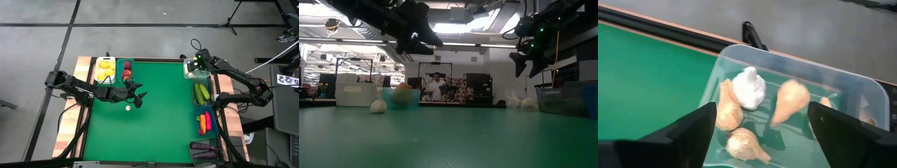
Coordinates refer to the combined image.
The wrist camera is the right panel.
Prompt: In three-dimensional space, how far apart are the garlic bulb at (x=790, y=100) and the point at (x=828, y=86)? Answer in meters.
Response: Around 0.077 meters.

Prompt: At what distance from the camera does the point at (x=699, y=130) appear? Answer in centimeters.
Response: Around 7.8 centimeters.

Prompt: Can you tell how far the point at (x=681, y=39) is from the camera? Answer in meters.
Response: Around 0.275 meters.

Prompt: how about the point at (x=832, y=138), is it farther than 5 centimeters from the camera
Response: Yes.

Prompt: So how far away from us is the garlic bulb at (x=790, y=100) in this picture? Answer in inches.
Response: Around 7.9 inches.

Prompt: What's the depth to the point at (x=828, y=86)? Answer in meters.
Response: Around 0.232 meters.

